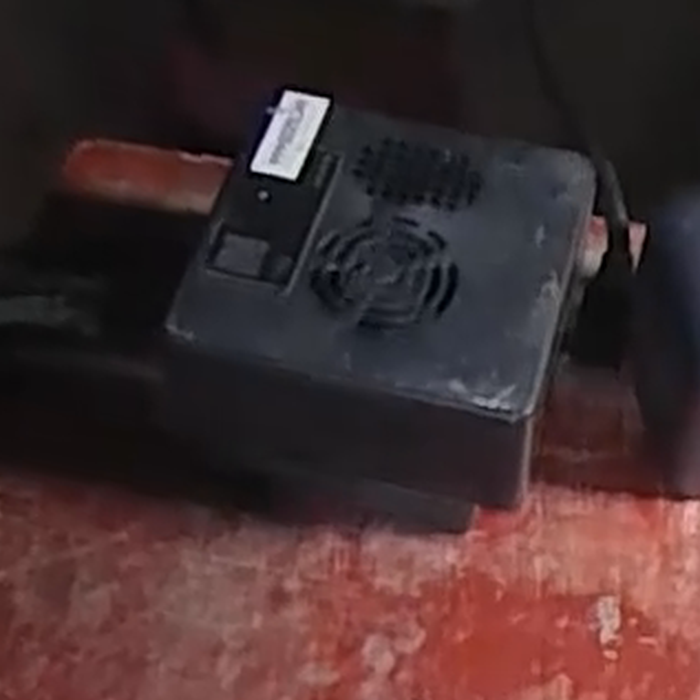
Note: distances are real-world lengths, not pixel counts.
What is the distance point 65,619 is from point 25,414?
53mm

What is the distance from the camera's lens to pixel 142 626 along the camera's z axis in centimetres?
28.9

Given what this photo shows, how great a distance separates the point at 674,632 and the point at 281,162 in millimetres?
131

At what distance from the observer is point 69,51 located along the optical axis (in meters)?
1.83

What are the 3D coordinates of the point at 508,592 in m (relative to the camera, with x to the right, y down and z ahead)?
(0.034, 0.052, 0.292)

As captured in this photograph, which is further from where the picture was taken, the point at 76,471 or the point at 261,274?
the point at 76,471

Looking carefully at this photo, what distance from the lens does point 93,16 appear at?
1.79 metres

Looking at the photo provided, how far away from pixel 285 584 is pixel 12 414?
7.7 cm

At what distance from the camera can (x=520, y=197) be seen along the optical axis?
291mm

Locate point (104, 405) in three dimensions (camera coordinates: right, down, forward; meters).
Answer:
(-0.056, 0.013, 0.318)

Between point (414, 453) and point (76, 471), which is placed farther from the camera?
point (76, 471)

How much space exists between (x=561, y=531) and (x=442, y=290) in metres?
0.06

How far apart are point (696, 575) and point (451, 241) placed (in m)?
0.09

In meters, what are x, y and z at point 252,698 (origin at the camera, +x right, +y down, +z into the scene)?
(-0.020, 0.071, 0.278)

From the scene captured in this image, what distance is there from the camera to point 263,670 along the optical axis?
0.927ft

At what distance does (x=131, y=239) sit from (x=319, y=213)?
0.08 m

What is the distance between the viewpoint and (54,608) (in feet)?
0.96

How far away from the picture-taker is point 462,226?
28.8 cm

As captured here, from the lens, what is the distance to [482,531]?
30.1 centimetres

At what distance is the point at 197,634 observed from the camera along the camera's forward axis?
0.29m
